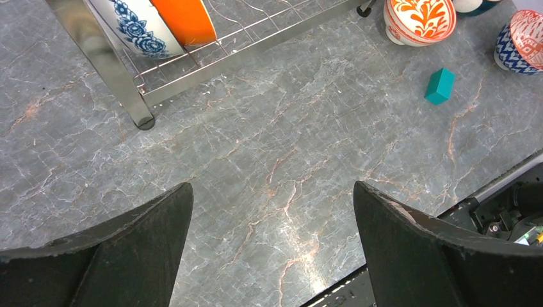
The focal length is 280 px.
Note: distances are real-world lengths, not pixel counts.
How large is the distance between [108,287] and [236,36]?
37.2cm

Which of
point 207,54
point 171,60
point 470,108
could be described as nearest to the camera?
point 171,60

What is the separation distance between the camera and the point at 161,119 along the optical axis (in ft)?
1.100

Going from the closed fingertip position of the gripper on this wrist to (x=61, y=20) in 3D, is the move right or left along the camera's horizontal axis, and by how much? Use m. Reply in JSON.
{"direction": "left", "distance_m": 0.133}

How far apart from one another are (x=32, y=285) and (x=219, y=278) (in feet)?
0.931

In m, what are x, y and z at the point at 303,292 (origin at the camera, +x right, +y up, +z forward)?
(0.033, -0.165, 0.329)

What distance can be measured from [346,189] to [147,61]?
0.306m

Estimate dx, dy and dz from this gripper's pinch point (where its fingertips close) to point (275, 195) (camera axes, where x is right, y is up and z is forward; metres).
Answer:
(0.002, -0.033, 0.198)

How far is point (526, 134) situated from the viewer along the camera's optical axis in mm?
478

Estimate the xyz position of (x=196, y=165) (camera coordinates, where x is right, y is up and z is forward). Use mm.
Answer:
(-96, -13, 333)

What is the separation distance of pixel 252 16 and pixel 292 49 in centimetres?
7.4

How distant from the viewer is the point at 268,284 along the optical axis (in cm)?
32.1

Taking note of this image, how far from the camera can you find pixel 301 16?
0.420 meters

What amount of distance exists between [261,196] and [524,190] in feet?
1.304

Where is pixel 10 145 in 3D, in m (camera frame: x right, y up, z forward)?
(-0.282, 0.009, 0.292)

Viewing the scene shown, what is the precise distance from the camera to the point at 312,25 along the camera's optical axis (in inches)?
14.06

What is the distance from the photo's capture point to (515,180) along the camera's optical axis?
437 millimetres

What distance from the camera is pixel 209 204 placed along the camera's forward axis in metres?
0.326

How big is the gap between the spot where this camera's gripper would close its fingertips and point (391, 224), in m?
0.067

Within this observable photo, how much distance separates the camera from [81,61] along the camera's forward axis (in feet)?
1.080

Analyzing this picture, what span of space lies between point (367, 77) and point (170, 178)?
1.045ft

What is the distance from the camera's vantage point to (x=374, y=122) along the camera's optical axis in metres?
0.407

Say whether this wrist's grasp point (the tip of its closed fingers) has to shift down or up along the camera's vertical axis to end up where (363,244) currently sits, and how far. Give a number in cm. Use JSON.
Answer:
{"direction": "down", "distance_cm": 2.5}

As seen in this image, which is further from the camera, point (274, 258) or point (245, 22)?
point (245, 22)

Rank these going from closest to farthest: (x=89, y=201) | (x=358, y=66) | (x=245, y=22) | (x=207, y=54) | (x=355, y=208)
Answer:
(x=355, y=208) → (x=89, y=201) → (x=207, y=54) → (x=245, y=22) → (x=358, y=66)
